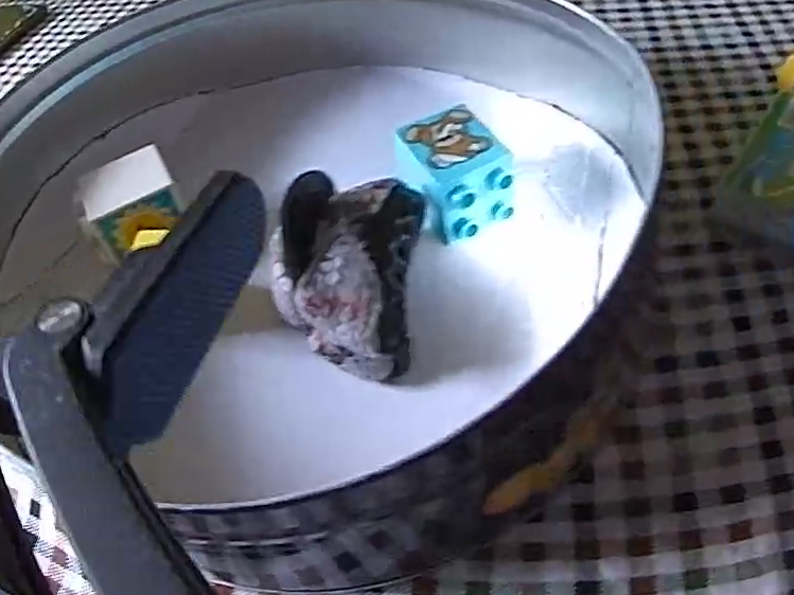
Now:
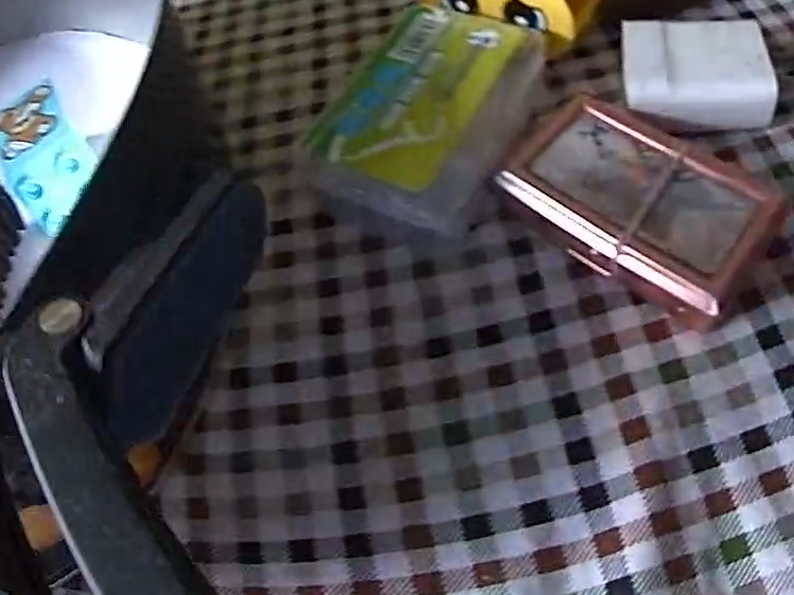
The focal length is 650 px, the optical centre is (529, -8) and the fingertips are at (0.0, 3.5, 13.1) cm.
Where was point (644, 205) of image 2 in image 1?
out of view
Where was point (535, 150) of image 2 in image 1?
out of view
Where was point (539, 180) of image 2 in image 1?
out of view
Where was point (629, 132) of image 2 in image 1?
out of view
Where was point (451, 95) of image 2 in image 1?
out of view
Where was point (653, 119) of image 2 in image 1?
out of view
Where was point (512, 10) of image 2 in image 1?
out of view
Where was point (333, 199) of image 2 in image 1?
[734, 229]
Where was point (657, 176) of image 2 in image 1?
out of view
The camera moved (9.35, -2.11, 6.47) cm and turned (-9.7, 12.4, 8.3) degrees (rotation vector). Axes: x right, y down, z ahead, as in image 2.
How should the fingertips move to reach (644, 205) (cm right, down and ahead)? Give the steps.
Same point in image 1: out of view, so can't triangulate
Estimated depth ≈ 16.1 cm
Right of the camera ≈ 3.0 cm
Down from the camera ≈ 5.6 cm
From the fingertips = (right, down, depth) - fingertips = (3.0, 5.6, 16.1) - (0.0, 3.5, 13.1) = (3.0, 2.1, 3.0) cm
Between the fingers? no
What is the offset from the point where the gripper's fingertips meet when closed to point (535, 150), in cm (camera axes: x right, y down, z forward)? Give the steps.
Same point in image 1: out of view, so can't triangulate
Estimated depth ≈ 17.9 cm
Right of the camera ≈ 0.2 cm
Down from the camera ≈ 4.5 cm
From the fingertips = (right, down, depth) - fingertips = (0.2, 4.5, 17.9) - (0.0, 3.5, 13.1) = (0.2, 1.0, 4.8) cm
Between the fingers? no
